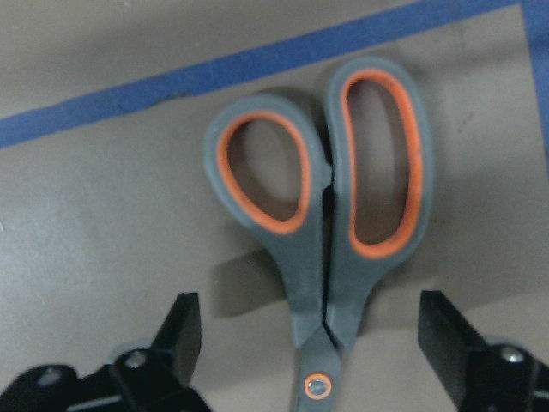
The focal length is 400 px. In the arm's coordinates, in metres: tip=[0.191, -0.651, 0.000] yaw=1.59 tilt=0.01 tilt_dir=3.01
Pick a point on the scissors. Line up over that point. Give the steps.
Scissors: pixel (327, 317)
Spot straight below the gripper: (310, 302)
Offset right in the picture ≈ 0.006 m
Offset up in the picture ≈ -0.003 m
Picture right, in the arm's axes = (cos(yaw), sin(yaw)) = (cos(1.59), sin(1.59)) = (-0.019, 1.000)
Picture up, in the arm's axes = (-sin(yaw), cos(yaw)) = (-1.000, -0.019)
Move = offset right · picture right + offset up · picture up = 0.006 · (-0.019, 1.000) + (-0.003) · (-1.000, -0.019) = (0.003, 0.006) m
Target = tip + move = (0.191, -0.651) + (0.003, 0.006) = (0.194, -0.645) m
Length of the move = √(0.003² + 0.006²) = 0.007 m
Lined up to begin with (within 0.02 m)? 0.007 < 0.02, so yes
